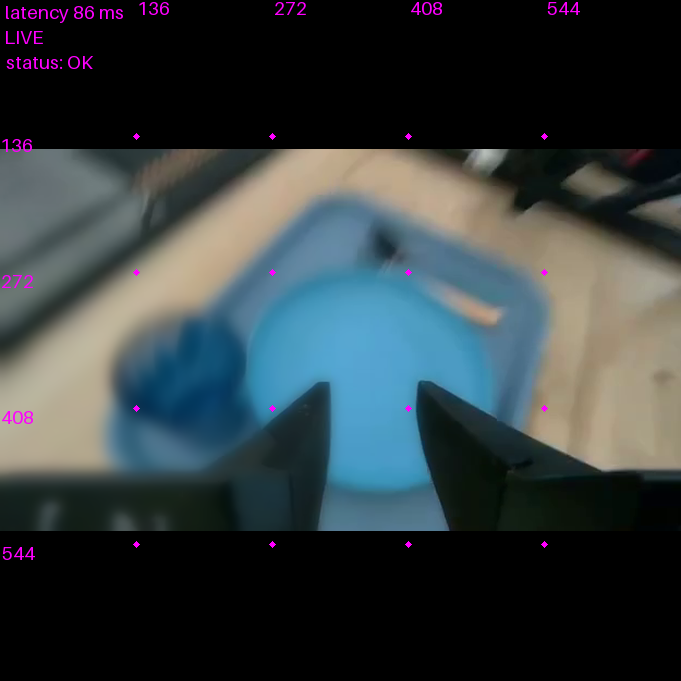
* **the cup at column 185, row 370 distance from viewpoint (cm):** 24.4
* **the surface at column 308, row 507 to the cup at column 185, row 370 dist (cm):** 19.8
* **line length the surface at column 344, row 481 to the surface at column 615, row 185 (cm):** 74.3
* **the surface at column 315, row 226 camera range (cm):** 49.2
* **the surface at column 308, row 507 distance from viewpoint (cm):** 7.4
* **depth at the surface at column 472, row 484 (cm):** 7.1
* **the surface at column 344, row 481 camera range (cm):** 30.1
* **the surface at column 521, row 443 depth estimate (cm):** 6.6
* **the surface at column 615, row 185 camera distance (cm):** 65.0
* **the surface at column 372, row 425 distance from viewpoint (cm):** 33.7
